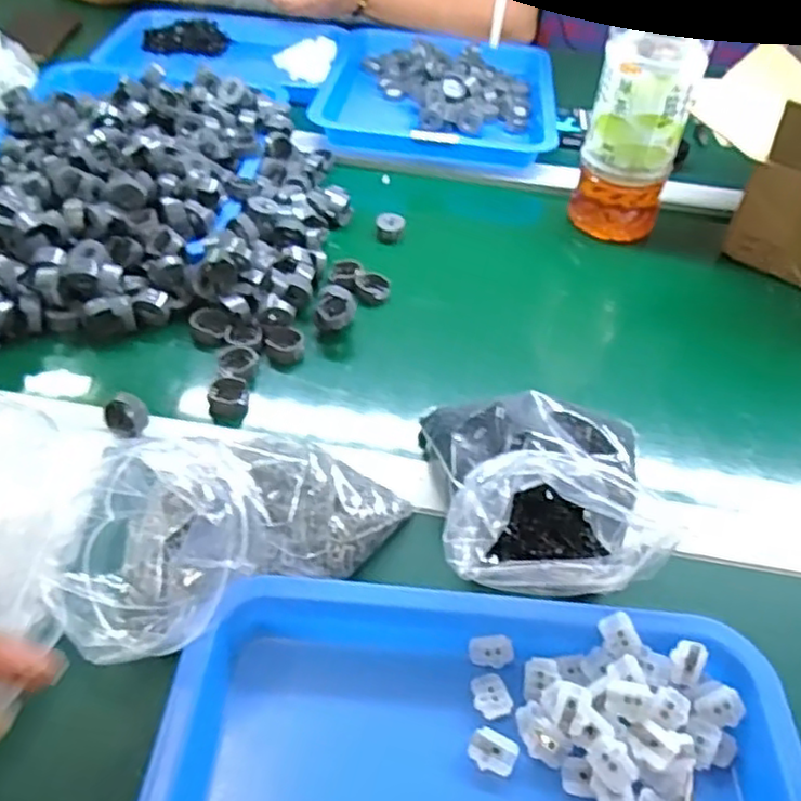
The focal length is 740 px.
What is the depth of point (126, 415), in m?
0.459
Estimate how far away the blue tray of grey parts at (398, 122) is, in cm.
86.9
